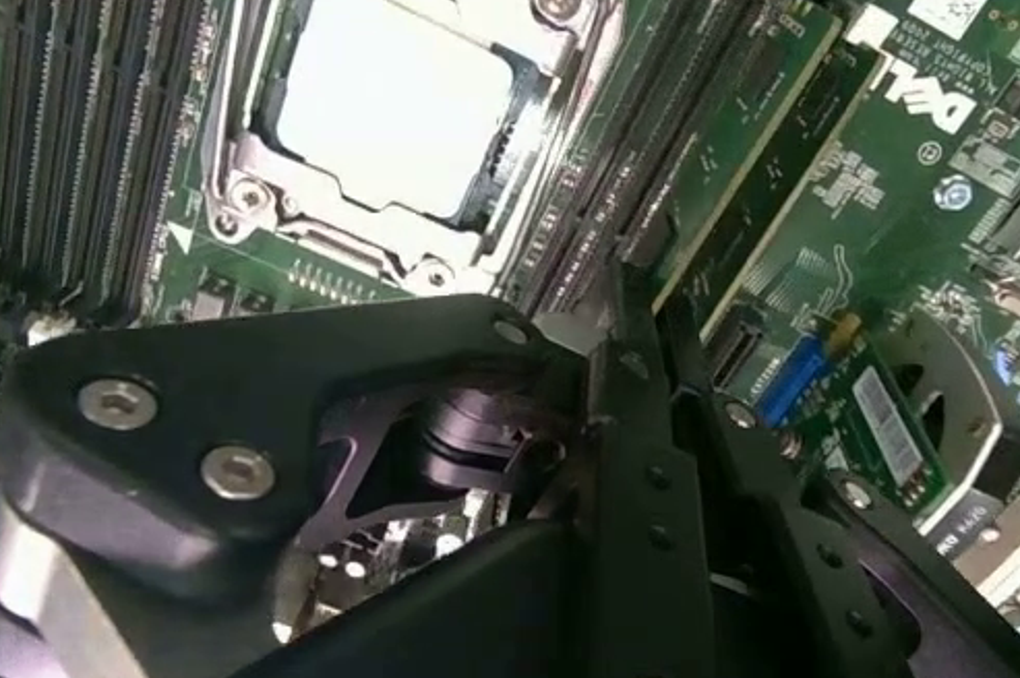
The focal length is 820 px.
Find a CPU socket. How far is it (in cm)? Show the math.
Pixel: (406, 83)
Opposite edges: (232, 45), (580, 120)
Size in the image = sqrt((580 - 232)**2 + (120 - 45)**2) = 356 px
Real size ~ 7.6 cm
Distance from the camera = focal length * real size / size in the image = 820 * 7.6 / 356 = 17.5 cm
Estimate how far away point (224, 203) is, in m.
0.192
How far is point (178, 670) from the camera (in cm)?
6.5
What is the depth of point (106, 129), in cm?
18.4
